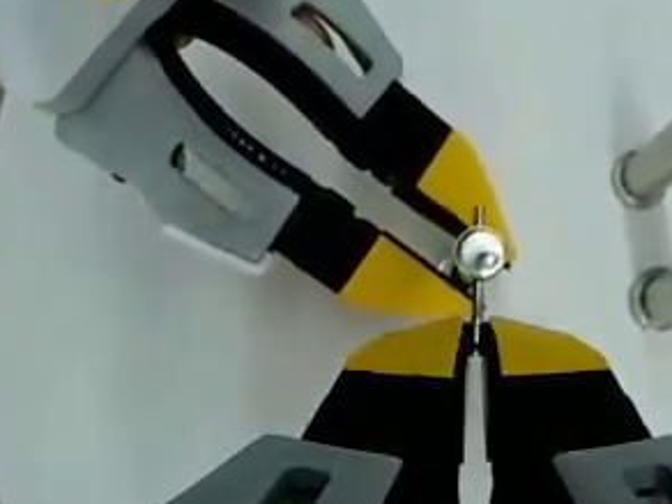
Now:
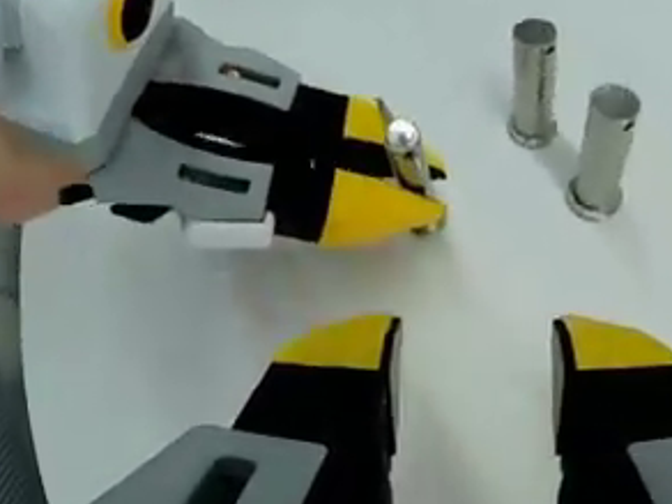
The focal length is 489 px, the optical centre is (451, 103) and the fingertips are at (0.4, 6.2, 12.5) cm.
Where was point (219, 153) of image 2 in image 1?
[237, 147]
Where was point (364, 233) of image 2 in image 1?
[386, 308]
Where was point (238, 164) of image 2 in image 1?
[254, 176]
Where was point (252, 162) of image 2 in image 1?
[274, 180]
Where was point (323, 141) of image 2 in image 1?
[384, 181]
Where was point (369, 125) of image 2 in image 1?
[456, 186]
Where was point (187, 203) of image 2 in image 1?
[168, 203]
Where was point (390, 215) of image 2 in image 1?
[423, 304]
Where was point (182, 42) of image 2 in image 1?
out of view
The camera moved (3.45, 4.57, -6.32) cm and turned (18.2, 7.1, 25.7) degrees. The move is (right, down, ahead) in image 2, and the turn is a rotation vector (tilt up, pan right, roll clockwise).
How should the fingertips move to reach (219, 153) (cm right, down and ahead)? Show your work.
Same point in image 1: (237, 147)
Lens distortion: noticeable, but triangulation still works here
With the camera's turn undone = (237, 147) rotated by (-18.2, -7.1, -25.7) degrees = (218, 443)
Disparity in y = 443 - 153 = 290 px
Pixels from centre = 443 - 103 = 340 px
Depth = (focal length * move down - pixels from centre * move ahead) / disparity = (489 * 4.57 - 340 * (-6.32)) / 290 = (2234.73 - (-2148.8)) / 290 = 4383.53 / 290 = 15.1 cm
Right of the camera: about -7.8 cm
Down from the camera: about 1.7 cm
From the fingertips = (right, down, depth) - fingertips = (-7.8, 1.7, 15.1) - (0.4, 6.2, 12.5) = (-8.2, -4.5, 2.6) cm
Would the fingertips close on that exact spot? no
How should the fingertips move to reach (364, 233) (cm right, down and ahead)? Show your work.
Same point in image 1: (386, 308)
Lens distortion: noticeable, but triangulation still works here
With the camera's turn undone = (386, 308) rotated by (-18.2, -7.1, -25.7) degrees = (463, 553)
Disparity in y = 553 - 233 = 320 px
Pixels from centre = 553 - 103 = 450 px
Depth = (focal length * move down - pixels from centre * move ahead) / disparity = (489 * 4.57 - 450 * (-6.32)) / 320 = (2234.73 - (-2844)) / 320 = 5078.73 / 320 = 15.9 cm
Right of the camera: about -2.9 cm
Down from the camera: about 4.4 cm
From the fingertips = (right, down, depth) - fingertips = (-2.9, 4.4, 15.9) - (0.4, 6.2, 12.5) = (-3.3, -1.8, 3.4) cm
Would the fingertips close on that exact spot? no
